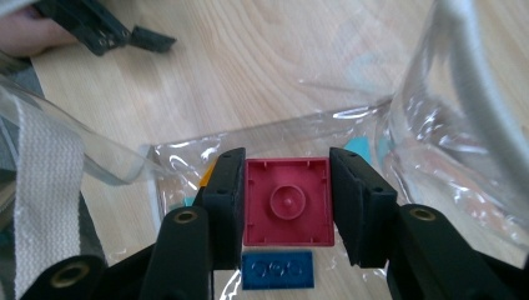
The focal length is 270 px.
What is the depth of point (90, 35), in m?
0.227
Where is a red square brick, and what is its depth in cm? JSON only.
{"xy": [287, 201], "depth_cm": 9.2}
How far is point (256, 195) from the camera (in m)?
0.095
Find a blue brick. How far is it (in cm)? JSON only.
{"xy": [278, 269], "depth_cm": 24.2}
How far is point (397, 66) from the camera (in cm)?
27.0
